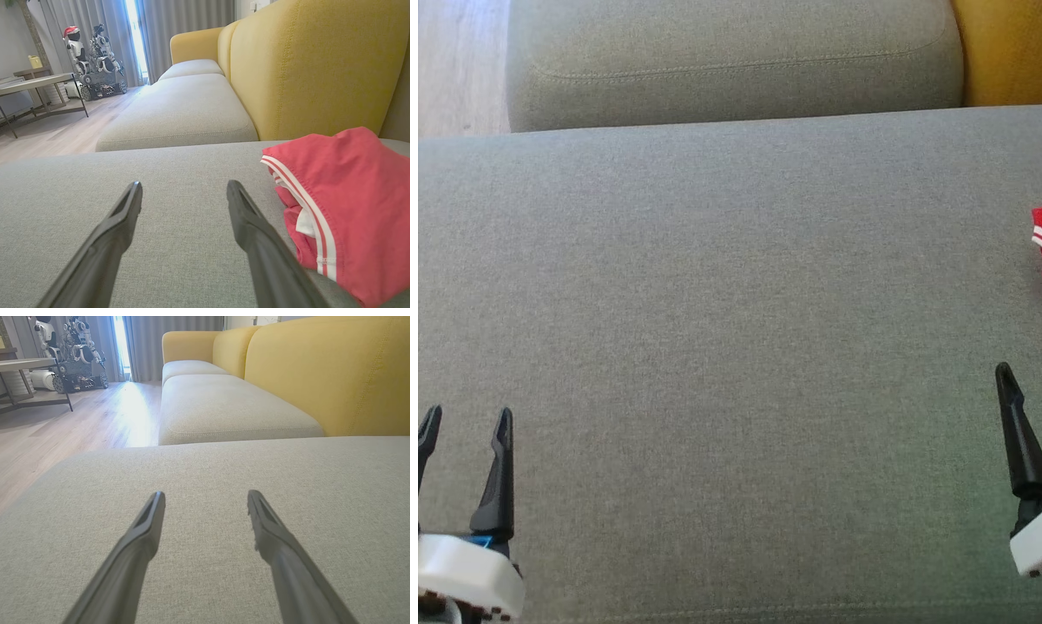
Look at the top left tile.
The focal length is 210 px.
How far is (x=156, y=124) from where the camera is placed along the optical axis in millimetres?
709

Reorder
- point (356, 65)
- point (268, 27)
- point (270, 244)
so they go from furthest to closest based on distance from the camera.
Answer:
point (268, 27) > point (356, 65) > point (270, 244)

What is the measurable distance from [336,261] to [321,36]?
49.9 cm

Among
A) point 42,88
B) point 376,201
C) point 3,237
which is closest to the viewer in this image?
point 376,201

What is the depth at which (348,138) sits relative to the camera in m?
0.27

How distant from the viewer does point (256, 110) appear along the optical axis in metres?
0.73

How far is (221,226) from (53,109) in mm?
3316

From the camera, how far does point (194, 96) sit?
0.96 m

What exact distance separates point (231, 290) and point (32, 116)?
3.39 meters

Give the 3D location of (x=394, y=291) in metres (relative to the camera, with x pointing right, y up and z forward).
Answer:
(0.152, -0.109, 0.168)

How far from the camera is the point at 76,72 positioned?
10.905 feet

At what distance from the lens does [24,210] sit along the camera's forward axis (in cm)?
31.0

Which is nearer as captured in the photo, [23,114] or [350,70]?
[350,70]

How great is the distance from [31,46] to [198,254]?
387.0 centimetres

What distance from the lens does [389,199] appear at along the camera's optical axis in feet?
0.68

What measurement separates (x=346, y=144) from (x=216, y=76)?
51.60 inches

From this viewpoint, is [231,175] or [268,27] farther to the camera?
[268,27]

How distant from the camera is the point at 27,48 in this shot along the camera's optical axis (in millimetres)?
2674

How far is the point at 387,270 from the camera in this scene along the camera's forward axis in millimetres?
175

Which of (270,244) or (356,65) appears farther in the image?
(356,65)

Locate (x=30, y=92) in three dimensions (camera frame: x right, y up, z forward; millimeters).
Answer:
(-2148, 774, 2398)

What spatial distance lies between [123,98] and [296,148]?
3050 mm

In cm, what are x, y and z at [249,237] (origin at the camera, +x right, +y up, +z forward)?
(1.7, -3.2, 8.0)
